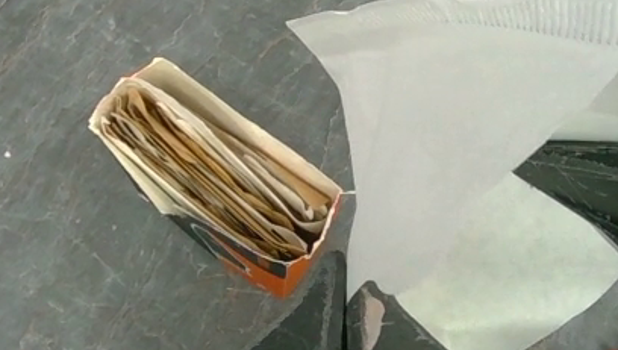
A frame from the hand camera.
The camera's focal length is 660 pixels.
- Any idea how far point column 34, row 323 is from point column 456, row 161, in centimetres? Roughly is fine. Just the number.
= 40
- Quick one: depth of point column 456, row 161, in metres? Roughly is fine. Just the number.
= 0.14
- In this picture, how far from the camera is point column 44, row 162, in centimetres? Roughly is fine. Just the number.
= 49
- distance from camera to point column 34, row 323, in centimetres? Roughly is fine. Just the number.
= 45
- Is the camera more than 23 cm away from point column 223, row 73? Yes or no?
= Yes.
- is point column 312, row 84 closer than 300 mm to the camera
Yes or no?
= No.
